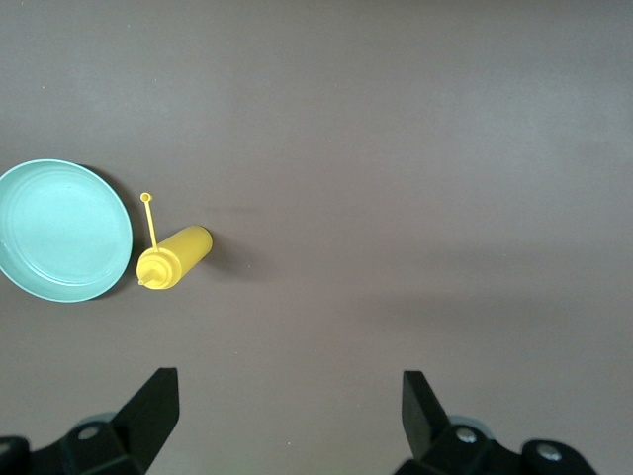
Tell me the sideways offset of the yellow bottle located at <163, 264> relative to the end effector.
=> Left: 0.150 m.
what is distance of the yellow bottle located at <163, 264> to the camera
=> 0.401 m.
